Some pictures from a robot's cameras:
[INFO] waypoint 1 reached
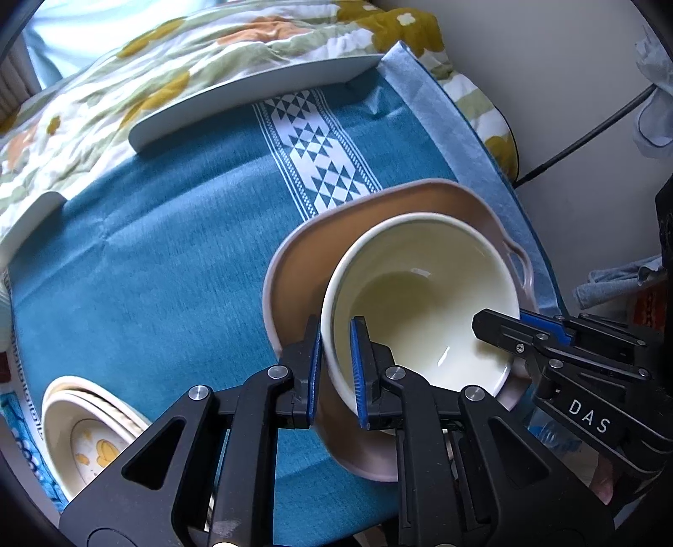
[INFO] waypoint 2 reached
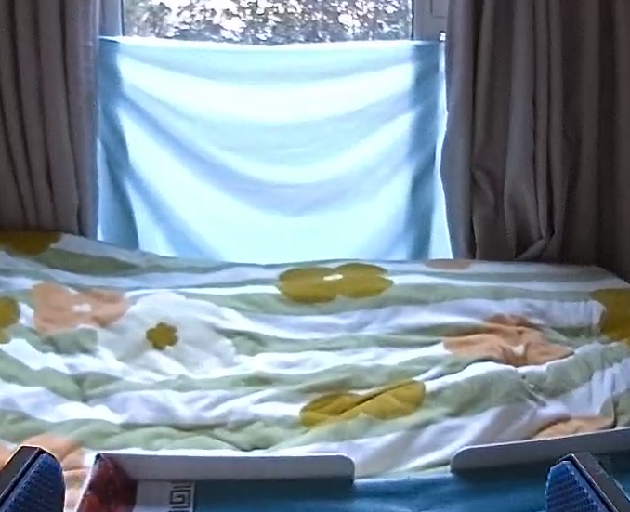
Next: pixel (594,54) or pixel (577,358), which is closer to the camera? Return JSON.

{"estimate": "pixel (577,358)"}

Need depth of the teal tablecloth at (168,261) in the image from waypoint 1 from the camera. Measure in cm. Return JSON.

{"estimate_cm": 16.8}

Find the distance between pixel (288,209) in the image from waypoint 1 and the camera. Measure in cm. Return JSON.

{"estimate_cm": 19.2}

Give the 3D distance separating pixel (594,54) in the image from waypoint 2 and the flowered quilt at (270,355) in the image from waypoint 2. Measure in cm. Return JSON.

{"estimate_cm": 119.9}

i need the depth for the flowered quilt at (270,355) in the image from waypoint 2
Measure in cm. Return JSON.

{"estimate_cm": 114.9}

